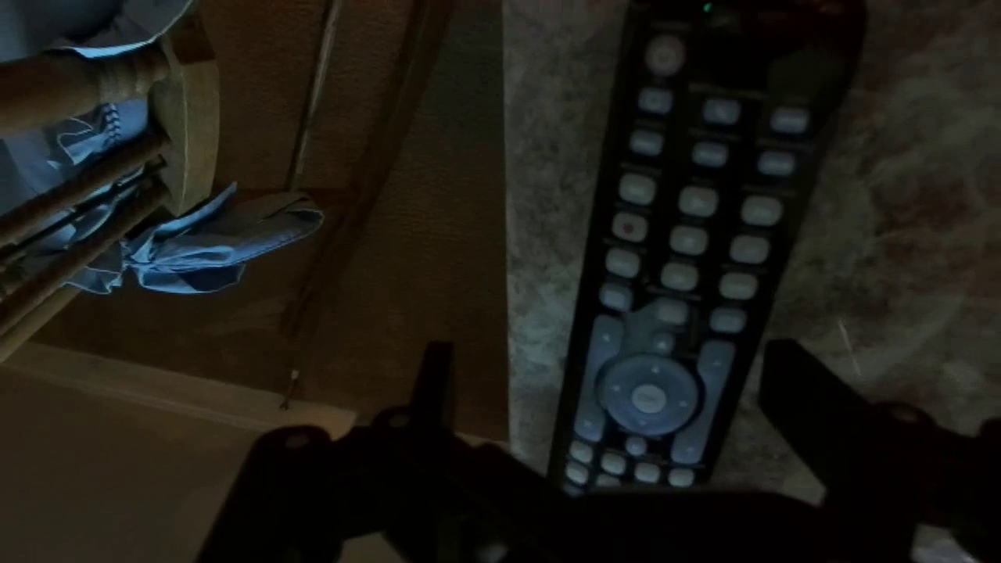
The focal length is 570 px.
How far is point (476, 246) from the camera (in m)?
0.824
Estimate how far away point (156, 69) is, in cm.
38.0
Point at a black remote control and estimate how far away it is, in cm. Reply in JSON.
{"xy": [735, 65], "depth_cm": 11.9}
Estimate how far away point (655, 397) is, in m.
0.152
